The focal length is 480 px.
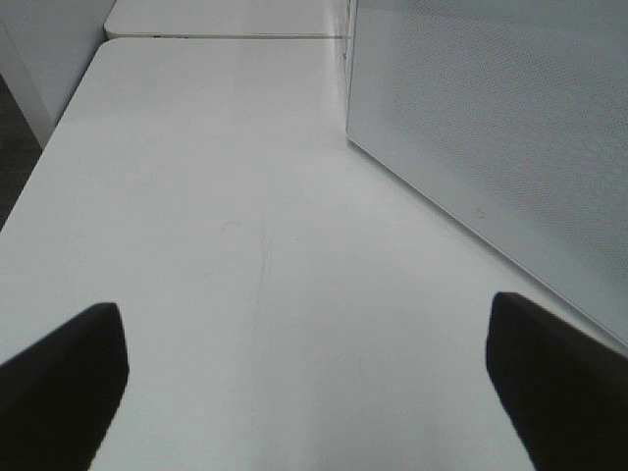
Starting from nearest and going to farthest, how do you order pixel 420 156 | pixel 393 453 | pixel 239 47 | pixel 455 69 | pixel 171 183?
pixel 393 453
pixel 455 69
pixel 420 156
pixel 171 183
pixel 239 47

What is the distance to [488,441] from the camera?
1.088 feet

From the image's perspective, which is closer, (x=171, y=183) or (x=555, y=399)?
(x=555, y=399)

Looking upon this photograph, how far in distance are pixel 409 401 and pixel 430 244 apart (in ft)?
0.49

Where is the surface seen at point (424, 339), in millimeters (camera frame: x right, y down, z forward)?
(88, 98, 383)

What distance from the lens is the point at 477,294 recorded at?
0.41 meters

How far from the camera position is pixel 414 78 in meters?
0.41

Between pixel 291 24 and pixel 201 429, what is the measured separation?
0.58 metres

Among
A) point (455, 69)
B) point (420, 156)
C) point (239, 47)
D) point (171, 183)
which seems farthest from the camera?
point (239, 47)

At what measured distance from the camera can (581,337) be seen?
0.315 feet

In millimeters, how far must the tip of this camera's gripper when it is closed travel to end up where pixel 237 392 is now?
258

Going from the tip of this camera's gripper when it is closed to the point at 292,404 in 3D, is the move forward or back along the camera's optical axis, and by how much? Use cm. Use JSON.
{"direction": "forward", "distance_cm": 22.7}

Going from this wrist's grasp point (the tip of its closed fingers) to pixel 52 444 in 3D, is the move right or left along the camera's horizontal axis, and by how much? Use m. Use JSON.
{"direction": "left", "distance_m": 0.047}

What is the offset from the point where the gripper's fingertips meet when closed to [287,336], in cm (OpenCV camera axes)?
(-2.0, 6.5, 26.3)

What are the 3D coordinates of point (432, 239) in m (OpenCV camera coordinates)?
(0.111, 0.024, 0.449)

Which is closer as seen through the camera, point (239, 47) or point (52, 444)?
point (52, 444)

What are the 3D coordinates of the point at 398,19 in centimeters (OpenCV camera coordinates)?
(6.9, -15.6, 39.0)

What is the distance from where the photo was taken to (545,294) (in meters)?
0.41

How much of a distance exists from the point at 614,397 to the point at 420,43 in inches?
13.81

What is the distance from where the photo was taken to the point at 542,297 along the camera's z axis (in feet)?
1.34

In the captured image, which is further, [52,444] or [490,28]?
[490,28]

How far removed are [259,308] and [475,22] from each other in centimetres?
27.0

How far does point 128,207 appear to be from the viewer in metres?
0.48

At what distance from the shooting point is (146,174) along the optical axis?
51.0cm

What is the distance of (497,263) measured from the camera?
0.43 m

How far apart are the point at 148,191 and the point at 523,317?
1.455 ft

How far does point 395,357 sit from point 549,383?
287 millimetres
